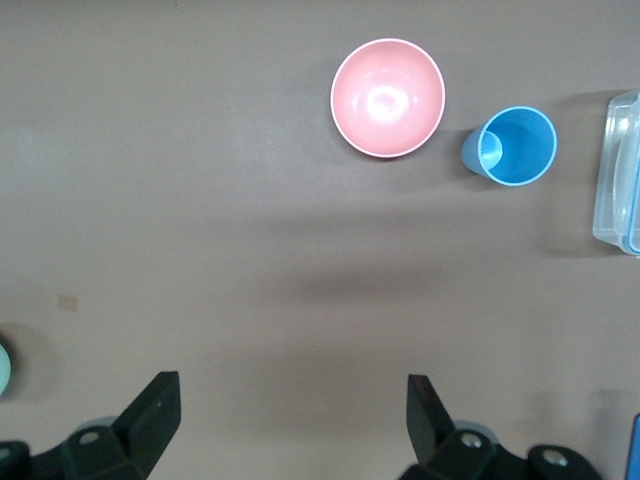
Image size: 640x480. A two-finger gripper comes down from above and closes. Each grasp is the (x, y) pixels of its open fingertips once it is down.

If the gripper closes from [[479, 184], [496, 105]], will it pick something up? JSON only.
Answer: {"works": true}

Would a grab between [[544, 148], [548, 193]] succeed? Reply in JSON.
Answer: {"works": false, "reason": "finger_hits_object"}

